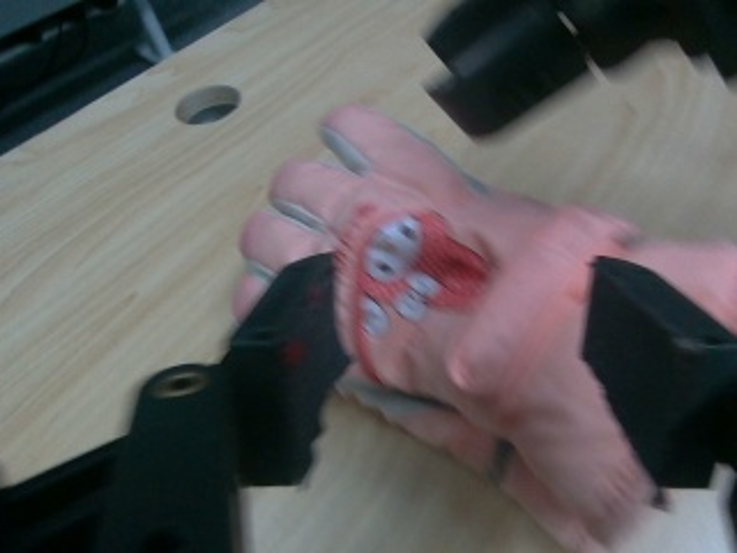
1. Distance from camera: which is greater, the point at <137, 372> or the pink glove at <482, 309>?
the point at <137, 372>
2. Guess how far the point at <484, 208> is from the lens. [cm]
around 16.9 cm
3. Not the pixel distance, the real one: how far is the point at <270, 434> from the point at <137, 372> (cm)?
around 20.8 cm
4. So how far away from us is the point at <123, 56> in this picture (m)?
around 1.688 m
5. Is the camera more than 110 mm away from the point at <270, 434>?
no
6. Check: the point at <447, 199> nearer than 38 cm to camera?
yes
